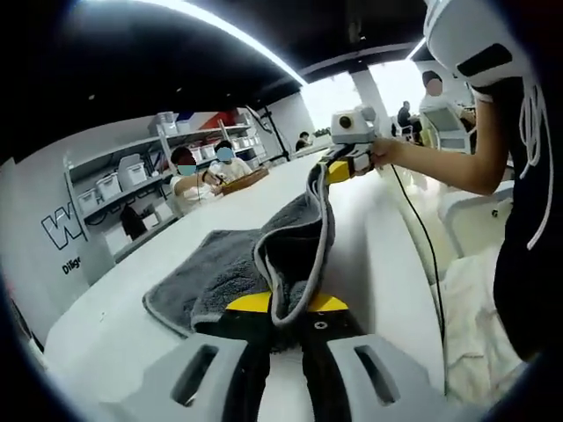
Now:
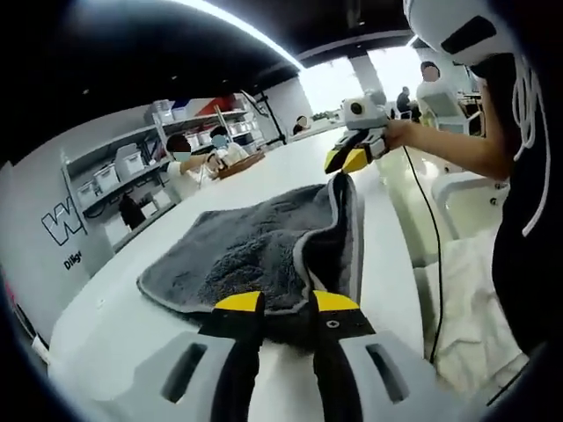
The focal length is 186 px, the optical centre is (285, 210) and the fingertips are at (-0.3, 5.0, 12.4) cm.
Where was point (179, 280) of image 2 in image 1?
[191, 303]
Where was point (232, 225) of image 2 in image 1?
[244, 248]
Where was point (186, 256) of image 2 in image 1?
[196, 277]
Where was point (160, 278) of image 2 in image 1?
[168, 299]
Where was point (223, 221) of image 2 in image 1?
[234, 242]
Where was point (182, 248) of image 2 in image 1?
[191, 268]
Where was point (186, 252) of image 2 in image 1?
[196, 273]
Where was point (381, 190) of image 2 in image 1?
[391, 208]
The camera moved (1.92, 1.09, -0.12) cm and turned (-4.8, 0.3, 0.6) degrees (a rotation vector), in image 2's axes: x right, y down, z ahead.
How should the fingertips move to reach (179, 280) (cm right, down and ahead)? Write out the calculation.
Match in image 1: (191, 303)
Lens distortion: too large to triangulate
Estimated depth ≈ 21.7 cm
Right of the camera ≈ -14.8 cm
Down from the camera ≈ 9.8 cm
Offset = (right, down, depth) − fingertips = (-14.8, 9.8, 21.7) − (-0.3, 5.0, 12.4) = (-14.5, 4.8, 9.3) cm
Between the fingers? no
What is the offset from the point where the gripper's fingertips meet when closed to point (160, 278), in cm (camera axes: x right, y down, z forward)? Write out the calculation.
Match in image 1: (168, 299)
Lens distortion: too large to triangulate
Estimated depth ≈ 23.4 cm
Right of the camera ≈ -20.0 cm
Down from the camera ≈ 10.9 cm
Offset = (right, down, depth) − fingertips = (-20.0, 10.9, 23.4) − (-0.3, 5.0, 12.4) = (-19.7, 5.9, 11.0) cm
Between the fingers? no
